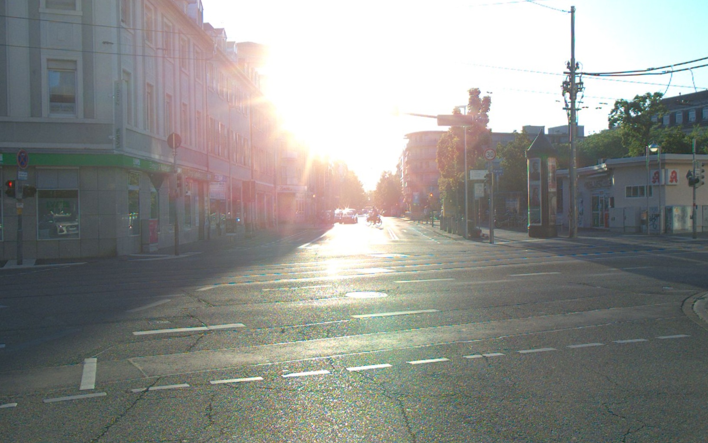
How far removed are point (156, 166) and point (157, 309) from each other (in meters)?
20.0

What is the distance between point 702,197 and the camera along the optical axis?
3851 cm

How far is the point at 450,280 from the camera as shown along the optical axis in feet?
49.5

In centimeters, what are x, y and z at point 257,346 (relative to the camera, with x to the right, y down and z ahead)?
(-112, 138, 819)

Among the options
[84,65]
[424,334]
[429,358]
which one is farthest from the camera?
[84,65]

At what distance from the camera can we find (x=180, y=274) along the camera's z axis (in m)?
17.9

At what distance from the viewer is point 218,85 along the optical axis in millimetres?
45143

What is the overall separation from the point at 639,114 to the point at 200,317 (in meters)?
51.8

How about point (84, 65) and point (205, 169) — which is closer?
point (84, 65)

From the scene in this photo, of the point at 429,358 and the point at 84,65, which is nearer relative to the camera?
the point at 429,358

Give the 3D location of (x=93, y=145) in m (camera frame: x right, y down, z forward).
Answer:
(-9.78, -2.73, 26.52)

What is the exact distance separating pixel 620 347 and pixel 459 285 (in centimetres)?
623

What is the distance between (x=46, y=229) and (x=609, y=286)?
20314 millimetres

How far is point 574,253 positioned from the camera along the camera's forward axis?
22.5m

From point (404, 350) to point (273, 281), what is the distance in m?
7.94

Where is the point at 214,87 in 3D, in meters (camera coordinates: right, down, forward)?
(-8.69, -7.98, 43.90)

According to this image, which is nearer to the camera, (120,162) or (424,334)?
(424,334)

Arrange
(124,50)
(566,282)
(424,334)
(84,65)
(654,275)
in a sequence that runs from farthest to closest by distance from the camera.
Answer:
(124,50) → (84,65) → (654,275) → (566,282) → (424,334)

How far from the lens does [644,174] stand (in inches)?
1530

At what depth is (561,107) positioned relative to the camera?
114 feet

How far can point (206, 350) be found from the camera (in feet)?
26.3

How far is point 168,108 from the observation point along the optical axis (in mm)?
34837

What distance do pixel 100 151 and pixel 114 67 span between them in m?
3.14
